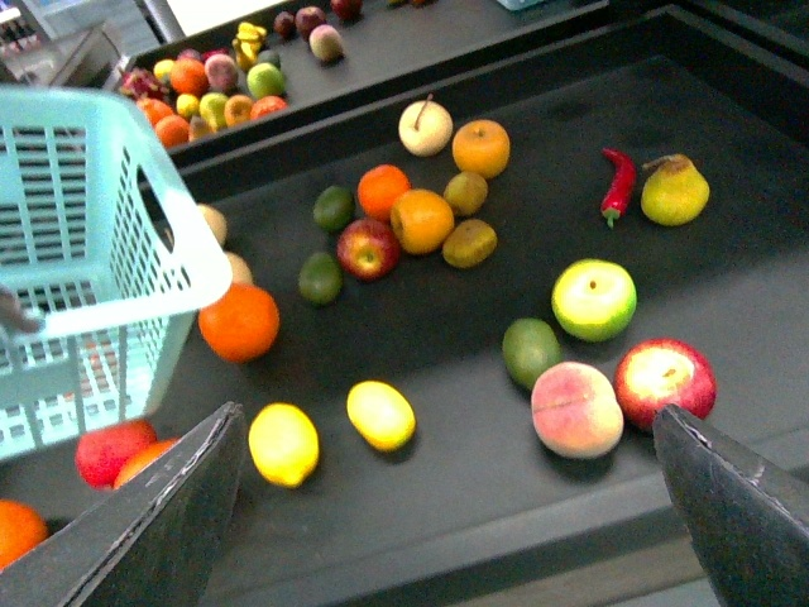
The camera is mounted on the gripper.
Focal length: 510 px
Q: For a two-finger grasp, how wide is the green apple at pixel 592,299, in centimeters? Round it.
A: Around 8 centimeters across.
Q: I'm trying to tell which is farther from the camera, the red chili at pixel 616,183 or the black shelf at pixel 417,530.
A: I'd go with the red chili.
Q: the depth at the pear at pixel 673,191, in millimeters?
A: 573 millimeters.
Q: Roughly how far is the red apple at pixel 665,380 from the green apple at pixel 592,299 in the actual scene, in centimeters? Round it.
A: Estimated: 11 centimeters.
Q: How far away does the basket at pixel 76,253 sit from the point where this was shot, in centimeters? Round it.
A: The basket at pixel 76,253 sits about 56 centimeters away.
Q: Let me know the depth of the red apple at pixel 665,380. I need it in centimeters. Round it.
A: Depth: 42 centimeters.
